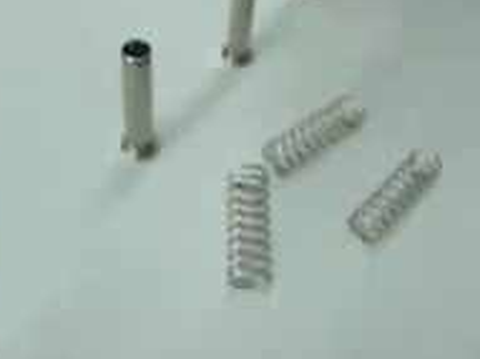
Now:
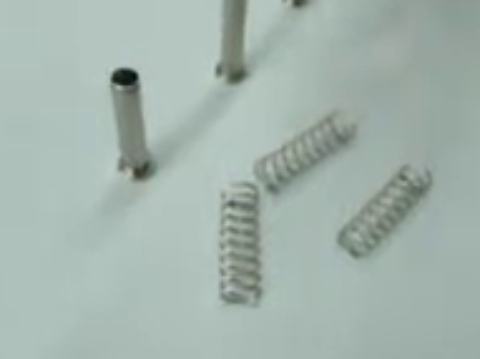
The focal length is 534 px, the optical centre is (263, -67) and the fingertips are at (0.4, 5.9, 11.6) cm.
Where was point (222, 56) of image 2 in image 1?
[229, 38]
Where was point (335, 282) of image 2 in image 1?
[343, 268]
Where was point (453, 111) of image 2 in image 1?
[459, 101]
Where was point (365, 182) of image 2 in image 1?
[375, 167]
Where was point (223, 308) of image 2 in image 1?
[231, 293]
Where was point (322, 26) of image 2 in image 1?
[328, 13]
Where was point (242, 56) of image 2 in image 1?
[249, 39]
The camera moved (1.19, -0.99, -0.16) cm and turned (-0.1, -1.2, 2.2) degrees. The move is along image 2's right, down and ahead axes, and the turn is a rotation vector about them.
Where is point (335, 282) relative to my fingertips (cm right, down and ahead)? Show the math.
Same point in image 1: (343, 268)
Lens distortion: too large to triangulate
Estimated depth ≈ 17.6 cm
Right of the camera ≈ 2.8 cm
Down from the camera ≈ 13.8 cm
Offset = (right, down, depth) − fingertips = (2.8, 13.8, 17.6) − (0.4, 5.9, 11.6) = (2.4, 7.9, 6.0) cm
Is that point where the fingertips would close? no
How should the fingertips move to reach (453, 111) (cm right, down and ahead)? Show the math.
Same point in image 1: (459, 101)
Lens distortion: significant, but it mostly cancels in the depth
With the camera's turn undone = (459, 101) rotated by (0.1, 1.2, -2.2) degrees = (478, 93)
Shift in x = 478 − 453 = 25 px
Pixels from centre = 478 − 263 = 215 px
Depth = (focal length × move right − pixels from centre × move ahead) ÷ shift = (534 × 1.19 − 215 × (-0.16)) ÷ 25 = (635.46 − (-34.4)) ÷ 25 = 669.86 ÷ 25 = 26.8 cm
Right of the camera ≈ 10.4 cm
Down from the camera ≈ 9.8 cm
Offset = (right, down, depth) − fingertips = (10.4, 9.8, 26.8) − (0.4, 5.9, 11.6) = (10.0, 3.9, 15.2) cm
Is that point where the fingertips would close? no
